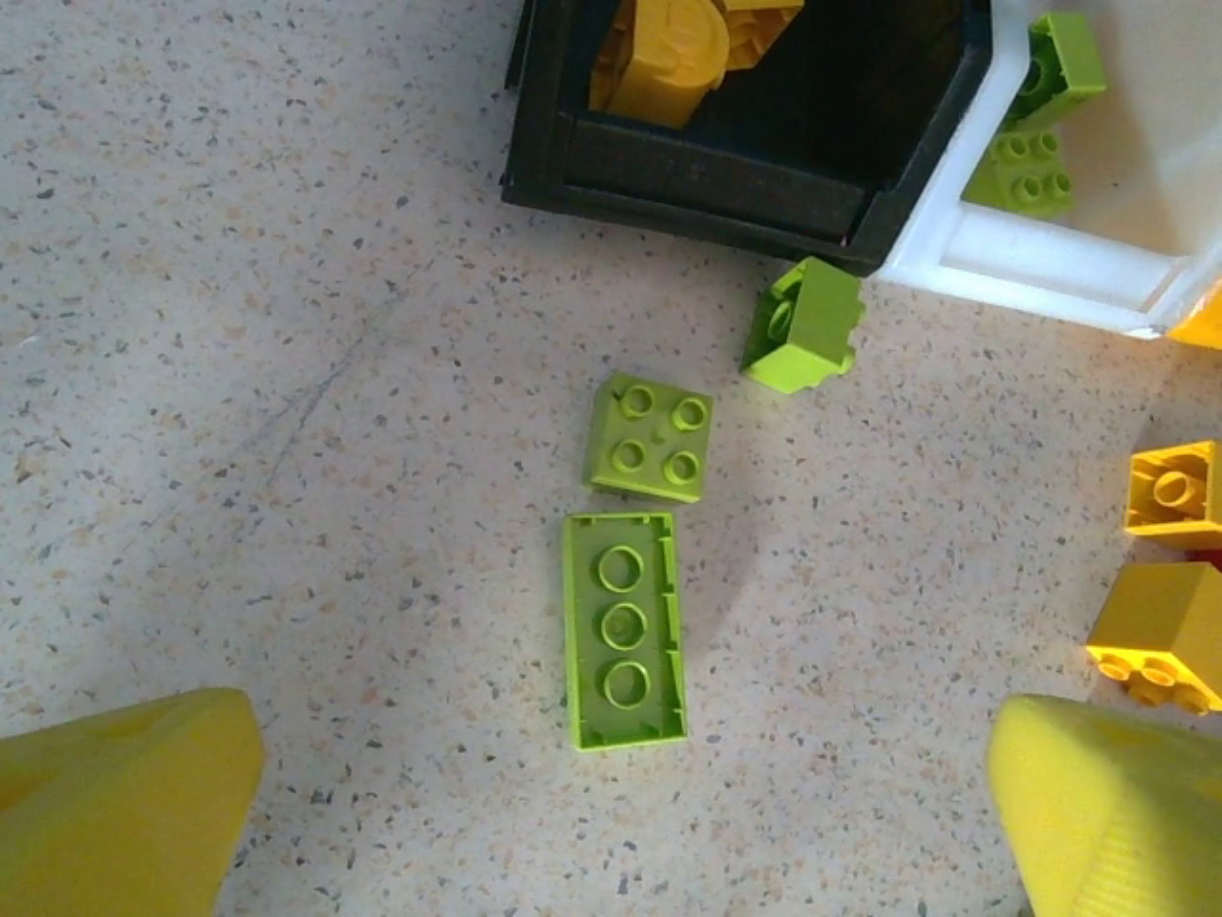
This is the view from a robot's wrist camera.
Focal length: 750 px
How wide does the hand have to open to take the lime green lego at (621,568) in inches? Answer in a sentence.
Measured across, the lime green lego at (621,568) comes to 1.3 inches.
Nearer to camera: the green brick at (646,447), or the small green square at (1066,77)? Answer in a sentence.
Of the green brick at (646,447) and the small green square at (1066,77), nearest the camera position is the green brick.
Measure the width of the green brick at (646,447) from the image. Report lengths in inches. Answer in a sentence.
Side to side, the width of the green brick at (646,447) is about 1.3 inches.
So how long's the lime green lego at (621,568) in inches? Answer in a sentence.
Physically, the lime green lego at (621,568) is about 2.5 inches in length.
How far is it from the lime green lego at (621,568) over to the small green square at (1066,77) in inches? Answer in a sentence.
The direct distance between the lime green lego at (621,568) and the small green square at (1066,77) works out to 9.5 inches.
